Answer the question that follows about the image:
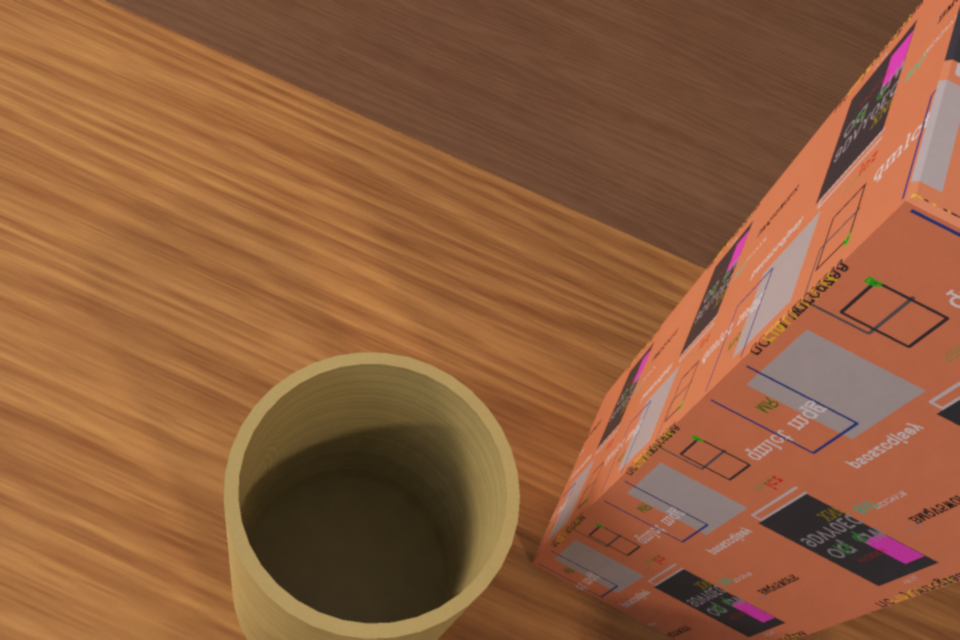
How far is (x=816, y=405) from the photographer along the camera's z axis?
0.566 ft

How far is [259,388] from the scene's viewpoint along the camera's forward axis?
0.31 m

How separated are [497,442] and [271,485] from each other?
79 mm

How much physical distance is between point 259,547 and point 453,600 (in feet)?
0.33

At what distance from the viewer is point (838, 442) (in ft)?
0.58

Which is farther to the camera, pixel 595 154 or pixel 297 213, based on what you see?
pixel 595 154

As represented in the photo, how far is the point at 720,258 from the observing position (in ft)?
0.81

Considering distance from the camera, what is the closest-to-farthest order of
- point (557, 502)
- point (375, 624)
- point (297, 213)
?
point (375, 624) → point (557, 502) → point (297, 213)

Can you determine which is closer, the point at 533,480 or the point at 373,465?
the point at 373,465

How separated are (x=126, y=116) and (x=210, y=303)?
0.08 metres

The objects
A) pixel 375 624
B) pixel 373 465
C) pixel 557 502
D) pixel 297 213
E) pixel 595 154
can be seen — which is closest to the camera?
pixel 375 624

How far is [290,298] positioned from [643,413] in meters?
0.14

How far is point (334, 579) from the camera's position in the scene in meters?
0.28

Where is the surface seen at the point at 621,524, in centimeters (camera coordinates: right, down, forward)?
(3.7, 5.3, 24.9)

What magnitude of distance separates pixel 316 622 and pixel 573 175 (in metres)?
1.14

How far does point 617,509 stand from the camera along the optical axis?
24.3cm

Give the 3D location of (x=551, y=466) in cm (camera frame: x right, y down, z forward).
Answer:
(2.4, 4.9, 31.9)

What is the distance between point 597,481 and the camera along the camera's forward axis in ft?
0.84

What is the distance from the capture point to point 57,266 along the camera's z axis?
316mm

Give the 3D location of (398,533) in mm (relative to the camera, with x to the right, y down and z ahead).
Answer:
(-25, 66, 294)

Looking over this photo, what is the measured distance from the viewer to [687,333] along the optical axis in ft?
0.78

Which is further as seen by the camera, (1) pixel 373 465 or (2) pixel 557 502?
(2) pixel 557 502

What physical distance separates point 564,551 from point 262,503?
0.09 m
